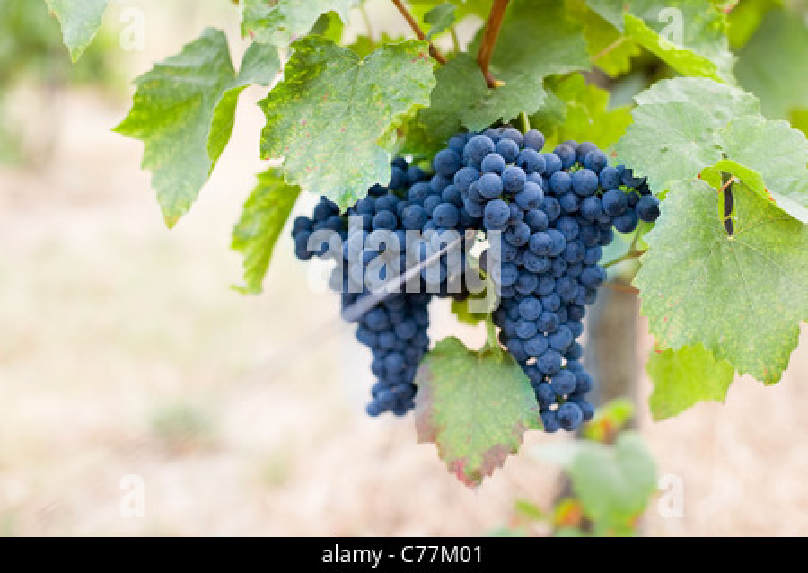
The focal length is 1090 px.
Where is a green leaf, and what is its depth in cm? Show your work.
Position in the image: (191, 115)
Endpoints: (166, 221), (225, 38)
Span in the image = √((225 - 166)² + (221 - 38)²) = 192 px
True span ≈ 10.5 cm
Depth = focal length · true span / span in the image = 1090 · 10.5 / 192 = 59.6 cm
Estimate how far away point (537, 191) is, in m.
0.53
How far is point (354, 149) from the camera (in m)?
0.52
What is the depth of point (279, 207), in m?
0.64
